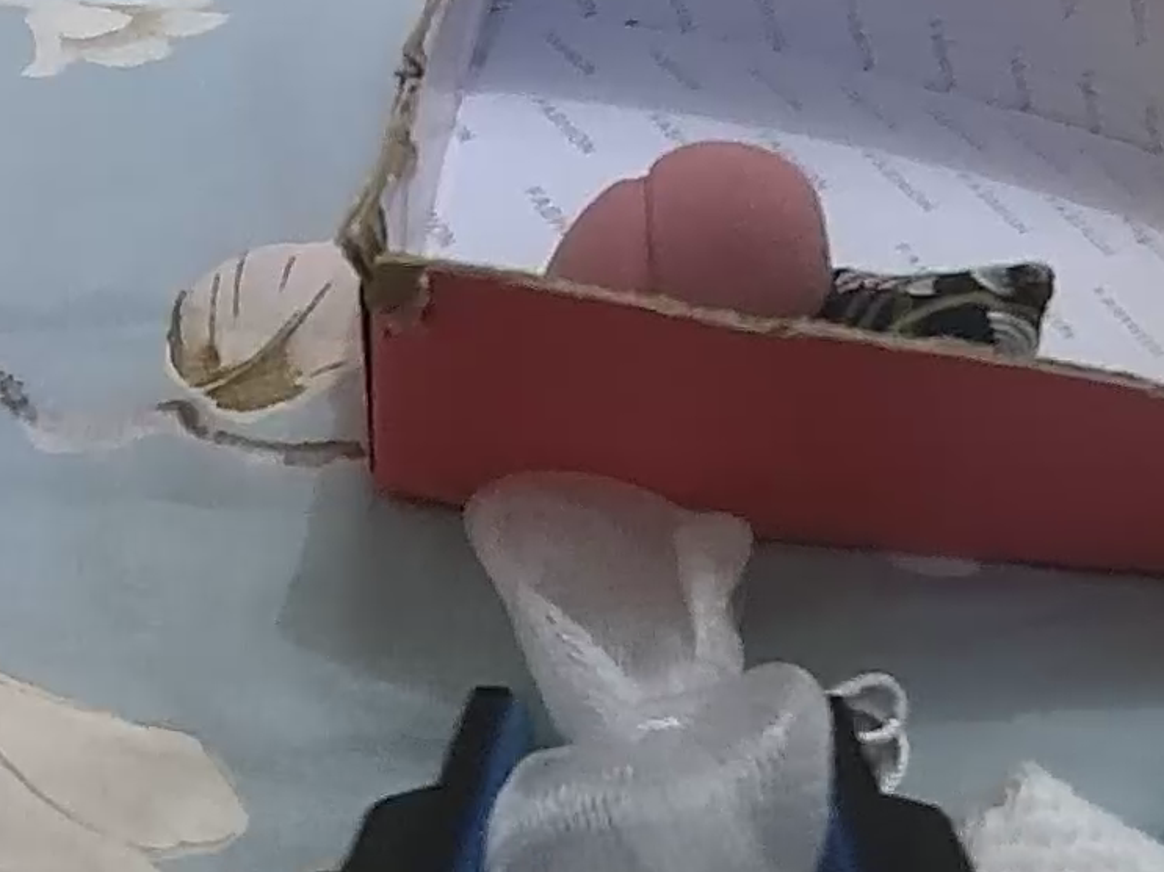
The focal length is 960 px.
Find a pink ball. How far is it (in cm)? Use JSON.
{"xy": [696, 227], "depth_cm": 13.6}
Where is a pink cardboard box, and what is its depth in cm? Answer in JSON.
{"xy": [845, 423], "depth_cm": 12.4}
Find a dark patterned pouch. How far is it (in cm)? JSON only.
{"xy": [947, 304], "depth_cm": 13.3}
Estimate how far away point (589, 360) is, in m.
0.116
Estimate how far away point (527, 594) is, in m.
0.121
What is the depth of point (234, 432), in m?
0.138
